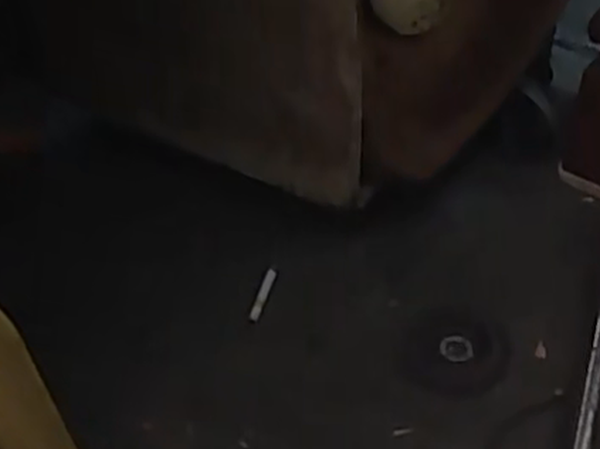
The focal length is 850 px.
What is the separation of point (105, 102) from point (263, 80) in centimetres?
19.8

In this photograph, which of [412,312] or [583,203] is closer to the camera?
[412,312]

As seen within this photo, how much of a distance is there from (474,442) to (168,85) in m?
0.379

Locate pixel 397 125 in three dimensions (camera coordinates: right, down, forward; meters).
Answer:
(0.092, -0.093, 0.794)

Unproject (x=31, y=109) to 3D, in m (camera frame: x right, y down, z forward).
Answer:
(-0.236, -0.103, 0.794)

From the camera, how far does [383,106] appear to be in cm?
77.8

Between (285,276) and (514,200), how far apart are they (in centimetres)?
25.2

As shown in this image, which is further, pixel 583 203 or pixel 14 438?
pixel 583 203

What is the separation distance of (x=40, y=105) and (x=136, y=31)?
0.394 ft

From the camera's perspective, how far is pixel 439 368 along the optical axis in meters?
0.701

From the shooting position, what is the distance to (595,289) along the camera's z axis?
29.79 inches

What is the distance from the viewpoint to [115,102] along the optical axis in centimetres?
80.4

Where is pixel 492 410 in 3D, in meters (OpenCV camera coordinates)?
(0.153, 0.148, 0.672)

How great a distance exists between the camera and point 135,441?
2.130 feet

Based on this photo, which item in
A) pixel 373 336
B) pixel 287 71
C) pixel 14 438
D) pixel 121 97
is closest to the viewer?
pixel 14 438

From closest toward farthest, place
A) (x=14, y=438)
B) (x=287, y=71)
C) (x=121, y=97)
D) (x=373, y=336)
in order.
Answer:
1. (x=14, y=438)
2. (x=287, y=71)
3. (x=373, y=336)
4. (x=121, y=97)

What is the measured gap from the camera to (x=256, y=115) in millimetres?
708

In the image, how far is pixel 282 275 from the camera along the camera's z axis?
0.764 metres

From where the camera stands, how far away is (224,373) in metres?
0.702

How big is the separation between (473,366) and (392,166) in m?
0.199

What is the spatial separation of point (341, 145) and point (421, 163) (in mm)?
127

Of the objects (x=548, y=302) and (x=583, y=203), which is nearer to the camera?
(x=548, y=302)

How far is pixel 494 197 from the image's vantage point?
83.8cm
